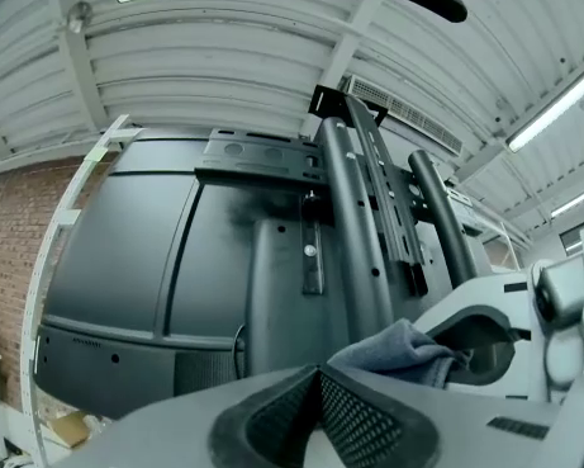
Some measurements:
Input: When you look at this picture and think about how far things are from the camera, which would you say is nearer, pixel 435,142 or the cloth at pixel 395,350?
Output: I'd say the cloth at pixel 395,350.
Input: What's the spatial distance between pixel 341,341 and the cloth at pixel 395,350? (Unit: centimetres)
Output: Around 16.0 centimetres, point to point.
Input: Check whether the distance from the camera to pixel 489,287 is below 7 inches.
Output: yep
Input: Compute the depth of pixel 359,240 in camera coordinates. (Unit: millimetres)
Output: It's 202 millimetres away.
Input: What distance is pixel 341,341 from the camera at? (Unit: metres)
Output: Close to 0.217 metres.
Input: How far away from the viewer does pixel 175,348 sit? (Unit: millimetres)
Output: Depth: 202 millimetres.
